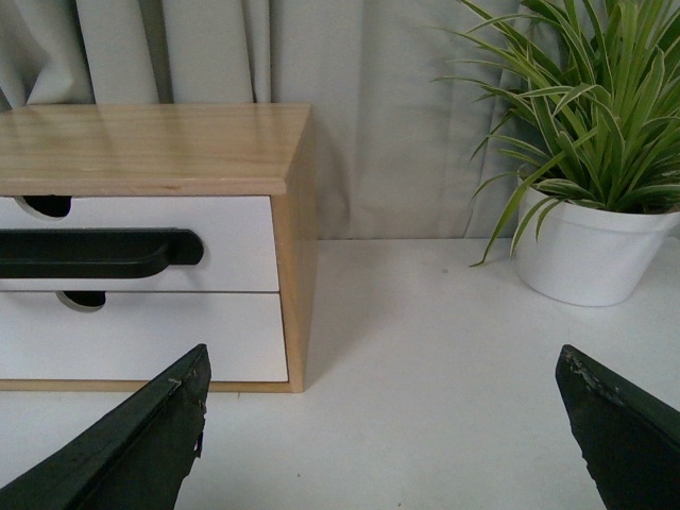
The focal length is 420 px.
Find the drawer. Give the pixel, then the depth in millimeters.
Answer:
(227,218), 299 millimeters

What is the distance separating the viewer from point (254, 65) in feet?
1.668

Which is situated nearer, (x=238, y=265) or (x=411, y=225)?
(x=238, y=265)

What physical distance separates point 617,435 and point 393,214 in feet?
1.877

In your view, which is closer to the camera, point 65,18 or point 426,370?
point 426,370

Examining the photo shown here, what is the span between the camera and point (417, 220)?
0.649 metres

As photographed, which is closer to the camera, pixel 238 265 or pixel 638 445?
pixel 638 445

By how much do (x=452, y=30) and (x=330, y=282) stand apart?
0.347 m

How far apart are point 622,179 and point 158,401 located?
1.757 ft

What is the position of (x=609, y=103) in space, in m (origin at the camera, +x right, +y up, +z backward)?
(0.250, 0.146, -0.390)

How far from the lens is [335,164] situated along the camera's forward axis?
587mm

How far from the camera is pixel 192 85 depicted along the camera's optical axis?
52.2 cm

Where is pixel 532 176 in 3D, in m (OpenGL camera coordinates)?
(0.222, 0.096, -0.487)

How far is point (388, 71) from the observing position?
53.4 cm

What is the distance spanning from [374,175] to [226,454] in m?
0.409

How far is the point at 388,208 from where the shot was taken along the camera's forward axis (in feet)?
2.092

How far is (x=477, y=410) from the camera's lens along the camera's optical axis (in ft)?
1.263

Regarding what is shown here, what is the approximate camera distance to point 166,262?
294 millimetres
